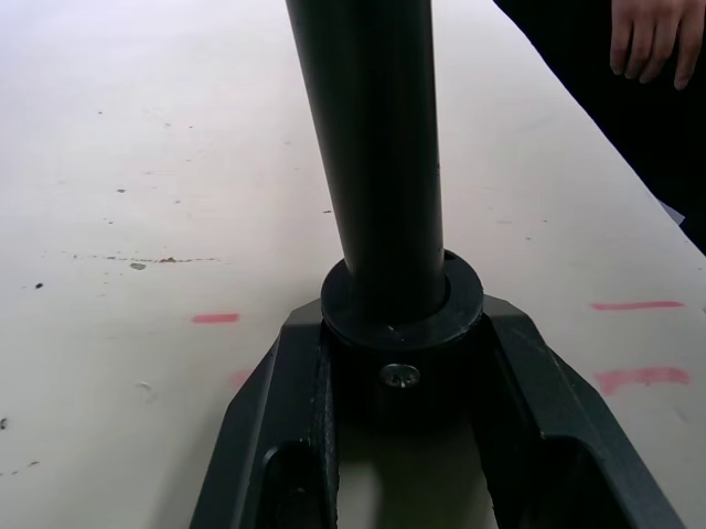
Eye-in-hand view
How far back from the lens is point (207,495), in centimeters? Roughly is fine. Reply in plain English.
Seen from the camera, point (207,495) lies at a depth of 5 cm.
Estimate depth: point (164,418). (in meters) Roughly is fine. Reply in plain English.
The z-distance from the camera to point (164,418) is 0.09 m.
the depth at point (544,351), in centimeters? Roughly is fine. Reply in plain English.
In camera coordinates, point (544,351) has a depth of 7 cm.
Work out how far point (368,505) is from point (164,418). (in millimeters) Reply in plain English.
Taking depth into account, point (368,505) and point (164,418) are 46 mm apart.
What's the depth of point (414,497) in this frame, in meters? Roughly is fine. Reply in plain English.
Point (414,497) sits 0.08 m from the camera.
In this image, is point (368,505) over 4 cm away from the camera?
Yes.
